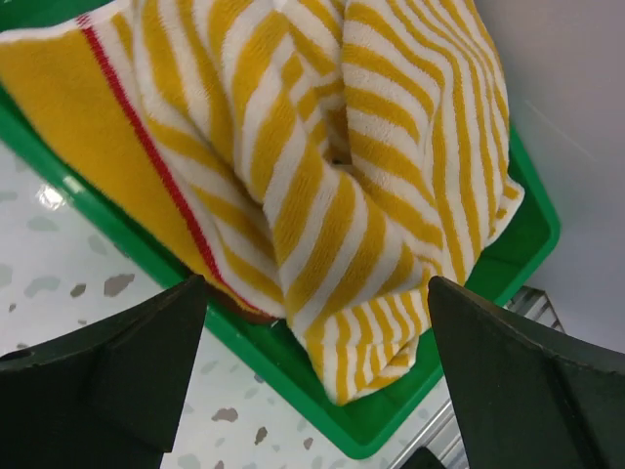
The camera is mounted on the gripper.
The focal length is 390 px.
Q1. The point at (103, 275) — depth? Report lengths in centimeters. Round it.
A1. about 24 centimeters

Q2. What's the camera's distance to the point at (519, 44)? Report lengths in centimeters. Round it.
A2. about 23 centimeters

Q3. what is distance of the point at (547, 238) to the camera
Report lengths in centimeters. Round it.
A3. about 31 centimeters

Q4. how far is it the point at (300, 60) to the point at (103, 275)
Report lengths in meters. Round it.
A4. about 0.18 meters

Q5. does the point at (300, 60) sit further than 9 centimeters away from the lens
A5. yes

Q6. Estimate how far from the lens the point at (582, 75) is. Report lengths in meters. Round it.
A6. about 0.21 meters

